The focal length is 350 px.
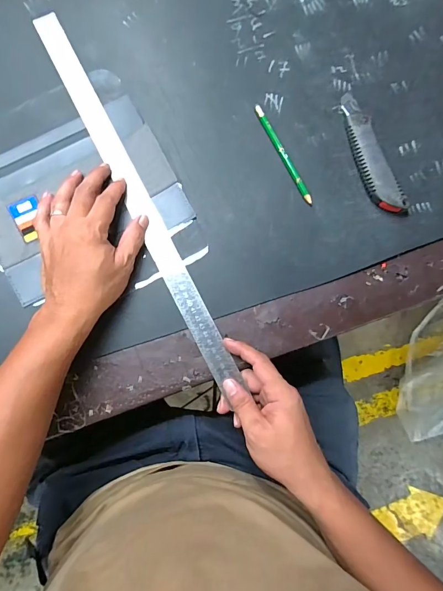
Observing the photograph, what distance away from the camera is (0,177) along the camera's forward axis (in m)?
0.407

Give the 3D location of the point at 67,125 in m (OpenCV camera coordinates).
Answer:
(-0.184, -0.203, 0.420)

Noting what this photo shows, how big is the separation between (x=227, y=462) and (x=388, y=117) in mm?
473

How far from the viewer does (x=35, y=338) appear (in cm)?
33.0

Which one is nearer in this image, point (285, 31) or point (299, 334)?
point (299, 334)

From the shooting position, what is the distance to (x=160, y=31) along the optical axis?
1.441 ft

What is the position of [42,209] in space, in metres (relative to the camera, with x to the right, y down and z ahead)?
(-0.195, -0.094, 0.383)

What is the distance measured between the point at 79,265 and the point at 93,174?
0.111 m

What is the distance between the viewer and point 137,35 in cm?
43.8

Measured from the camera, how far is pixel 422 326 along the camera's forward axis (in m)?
1.163

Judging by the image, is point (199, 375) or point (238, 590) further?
point (199, 375)

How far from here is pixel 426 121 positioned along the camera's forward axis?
1.448 feet

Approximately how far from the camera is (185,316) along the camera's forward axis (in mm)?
395

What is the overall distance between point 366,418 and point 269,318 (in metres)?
0.939

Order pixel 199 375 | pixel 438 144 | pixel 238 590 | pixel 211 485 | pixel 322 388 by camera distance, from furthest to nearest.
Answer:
pixel 322 388
pixel 438 144
pixel 199 375
pixel 211 485
pixel 238 590

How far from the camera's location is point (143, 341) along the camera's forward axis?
0.392m

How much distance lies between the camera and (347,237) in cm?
41.2

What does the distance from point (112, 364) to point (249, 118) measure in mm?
333

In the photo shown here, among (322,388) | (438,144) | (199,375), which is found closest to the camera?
(199,375)

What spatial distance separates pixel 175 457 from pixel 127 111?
1.411 feet

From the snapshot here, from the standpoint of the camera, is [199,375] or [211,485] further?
[199,375]

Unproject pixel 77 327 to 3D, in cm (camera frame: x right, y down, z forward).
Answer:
(-14.0, 3.1, 34.2)

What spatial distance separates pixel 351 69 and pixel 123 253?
14.49 inches
